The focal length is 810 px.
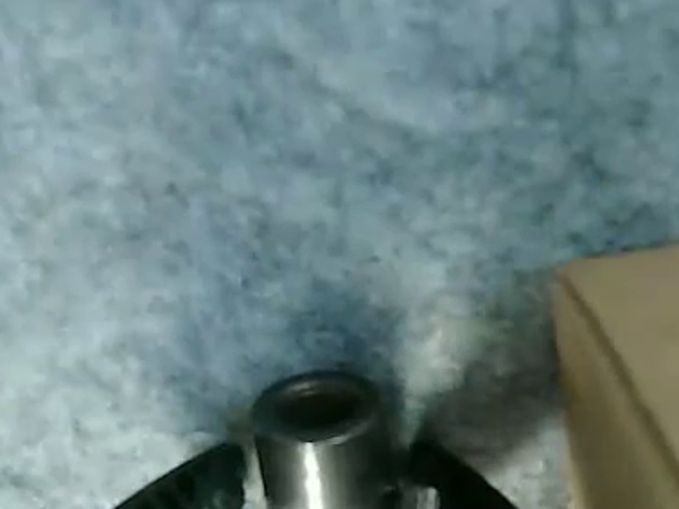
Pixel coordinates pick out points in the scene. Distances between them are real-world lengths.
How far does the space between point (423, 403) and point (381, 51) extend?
1.83 inches

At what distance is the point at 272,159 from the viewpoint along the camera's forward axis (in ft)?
0.324

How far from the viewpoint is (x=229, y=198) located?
0.330ft

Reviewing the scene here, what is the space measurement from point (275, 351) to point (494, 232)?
0.032 metres

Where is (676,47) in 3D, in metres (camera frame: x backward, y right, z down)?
(-0.093, 0.037, -0.022)

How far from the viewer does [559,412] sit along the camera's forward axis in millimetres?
110

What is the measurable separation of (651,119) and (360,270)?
0.038m

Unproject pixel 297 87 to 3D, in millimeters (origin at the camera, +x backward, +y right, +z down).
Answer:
(-96, -5, -19)

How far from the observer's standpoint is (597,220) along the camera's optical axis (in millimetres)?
100

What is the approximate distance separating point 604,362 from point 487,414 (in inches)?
1.19

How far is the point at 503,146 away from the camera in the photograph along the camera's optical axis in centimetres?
9.7

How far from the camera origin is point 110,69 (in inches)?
3.76

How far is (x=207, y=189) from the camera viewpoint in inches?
3.94

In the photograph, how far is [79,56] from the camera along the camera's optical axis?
0.095 metres

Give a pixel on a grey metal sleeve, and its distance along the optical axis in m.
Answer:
(320, 445), 0.094 m
